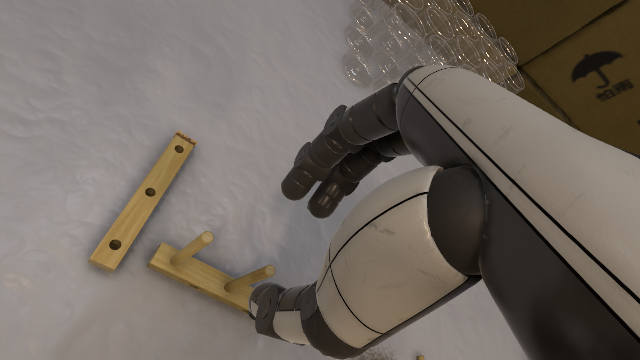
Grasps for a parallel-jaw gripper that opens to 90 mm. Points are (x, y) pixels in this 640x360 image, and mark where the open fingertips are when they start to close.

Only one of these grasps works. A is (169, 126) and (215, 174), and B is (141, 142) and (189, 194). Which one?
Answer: B

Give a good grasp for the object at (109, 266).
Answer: [[124, 184], [169, 208]]

